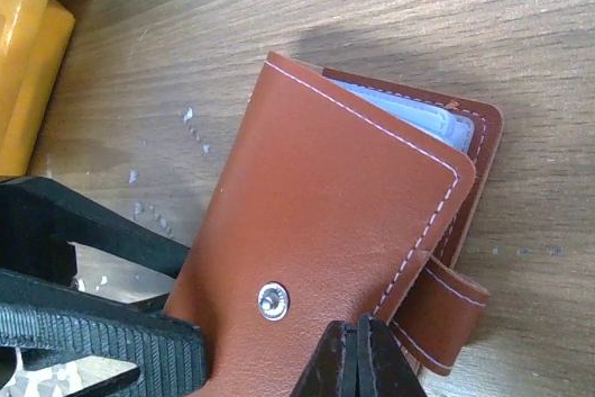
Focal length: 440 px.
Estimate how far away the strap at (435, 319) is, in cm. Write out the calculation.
True size ≈ 2.2 cm
Edge pixels: (413, 357), (463, 275)
Apparent size = sqrt((463 - 413)^2 + (357 - 275)^2) = 96 px
Distance = focal length * true size / apparent size = 440 * 2.2 / 96 = 10.1 cm
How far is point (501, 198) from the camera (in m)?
0.106
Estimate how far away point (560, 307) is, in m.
0.098
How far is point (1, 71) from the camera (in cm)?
20.5
